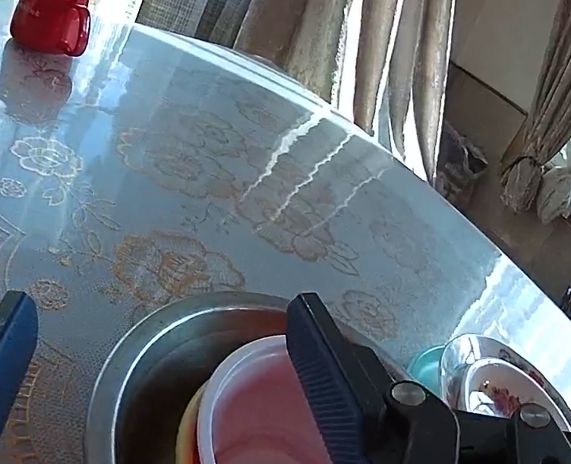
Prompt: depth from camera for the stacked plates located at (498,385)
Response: Relative to the camera, the stacked plates located at (498,385) sits at a depth of 33.7cm.

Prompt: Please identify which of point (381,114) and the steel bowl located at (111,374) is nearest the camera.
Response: Between point (381,114) and the steel bowl located at (111,374), the one closer to the camera is the steel bowl located at (111,374).

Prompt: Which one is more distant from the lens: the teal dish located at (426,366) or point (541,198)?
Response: As for the teal dish located at (426,366) and point (541,198), the farther away is point (541,198).

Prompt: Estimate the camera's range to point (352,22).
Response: The camera is separated from point (352,22) by 111.1cm.

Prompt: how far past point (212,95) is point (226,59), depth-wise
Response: From the viewpoint, point (226,59) is farther than point (212,95) by approximately 23.7cm.

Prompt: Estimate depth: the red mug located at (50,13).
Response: The z-distance from the camera to the red mug located at (50,13) is 42.9cm.

